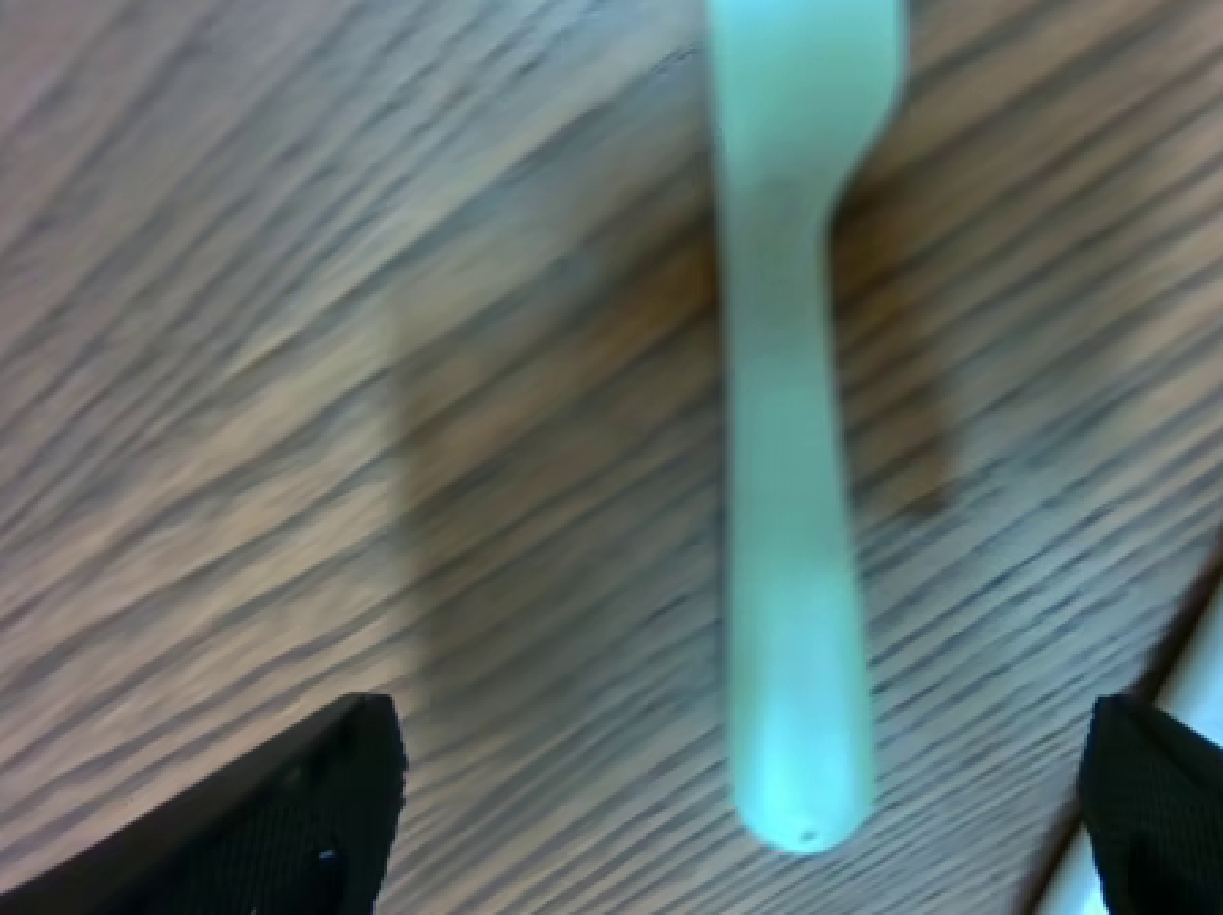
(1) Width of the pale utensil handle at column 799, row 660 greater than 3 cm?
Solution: No.
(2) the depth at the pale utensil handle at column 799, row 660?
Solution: 13.0 cm.
